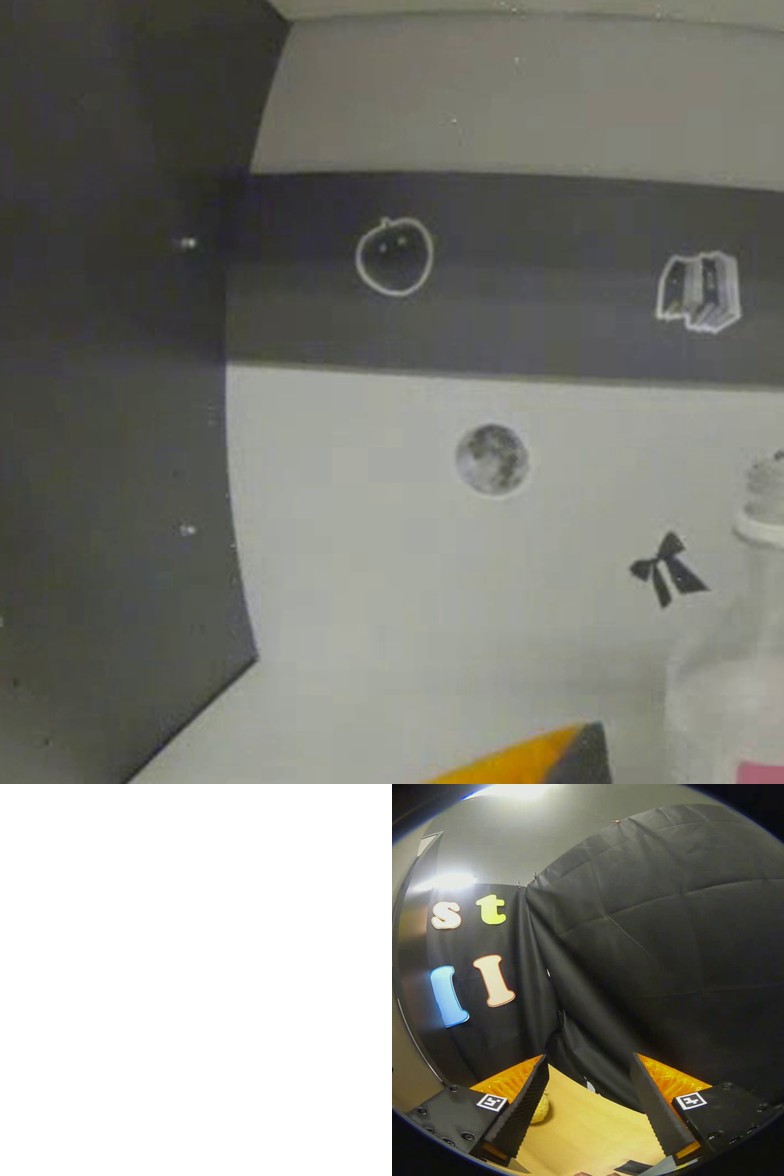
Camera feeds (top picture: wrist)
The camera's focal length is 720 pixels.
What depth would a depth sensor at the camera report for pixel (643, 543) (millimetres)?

365

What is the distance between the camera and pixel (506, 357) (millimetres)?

367

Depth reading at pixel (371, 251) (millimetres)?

379

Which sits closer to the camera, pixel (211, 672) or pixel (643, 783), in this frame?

pixel (643, 783)

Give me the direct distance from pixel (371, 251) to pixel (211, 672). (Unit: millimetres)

292

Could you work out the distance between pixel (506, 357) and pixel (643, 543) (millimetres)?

138

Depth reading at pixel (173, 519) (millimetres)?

383

